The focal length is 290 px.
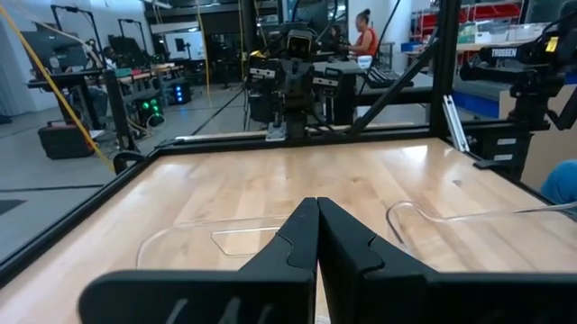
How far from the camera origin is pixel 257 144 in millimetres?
770

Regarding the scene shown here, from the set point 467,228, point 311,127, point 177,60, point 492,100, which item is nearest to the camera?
point 467,228

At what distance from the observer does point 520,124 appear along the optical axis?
0.75 metres

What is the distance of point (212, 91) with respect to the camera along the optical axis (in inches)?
198.86

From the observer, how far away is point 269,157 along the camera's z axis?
71.4 cm

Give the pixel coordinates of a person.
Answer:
[365,31]

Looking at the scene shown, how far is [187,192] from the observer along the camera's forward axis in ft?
1.84

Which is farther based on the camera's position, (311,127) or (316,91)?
(311,127)

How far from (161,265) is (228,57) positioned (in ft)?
16.05

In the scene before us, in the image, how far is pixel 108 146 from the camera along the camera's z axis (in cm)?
399.5

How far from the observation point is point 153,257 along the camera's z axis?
38.4cm

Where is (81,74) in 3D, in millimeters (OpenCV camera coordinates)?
(-2761, -1205, 3813)

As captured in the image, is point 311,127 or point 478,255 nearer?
point 478,255

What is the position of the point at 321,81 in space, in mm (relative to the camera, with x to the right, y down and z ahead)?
(59, -165, 572)

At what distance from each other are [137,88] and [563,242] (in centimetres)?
508.9

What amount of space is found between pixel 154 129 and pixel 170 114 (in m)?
0.85

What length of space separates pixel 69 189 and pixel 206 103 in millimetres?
2755

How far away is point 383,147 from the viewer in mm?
715
